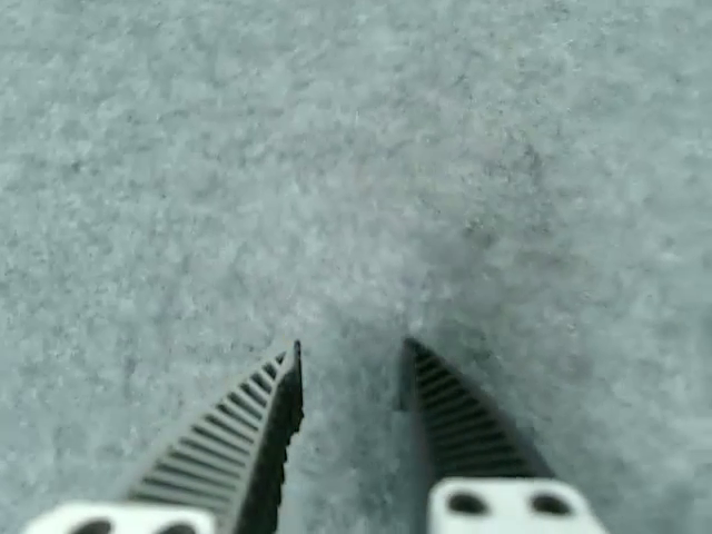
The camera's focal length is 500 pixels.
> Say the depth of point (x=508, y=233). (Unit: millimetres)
about 166 millimetres
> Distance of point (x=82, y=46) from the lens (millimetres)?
about 188 millimetres
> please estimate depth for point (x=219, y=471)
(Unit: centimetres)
about 8.3 centimetres
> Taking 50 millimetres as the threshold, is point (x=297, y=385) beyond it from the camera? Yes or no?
yes
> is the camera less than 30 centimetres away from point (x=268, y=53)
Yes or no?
yes
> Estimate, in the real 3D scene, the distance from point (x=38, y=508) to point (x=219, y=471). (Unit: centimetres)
about 8.6 centimetres
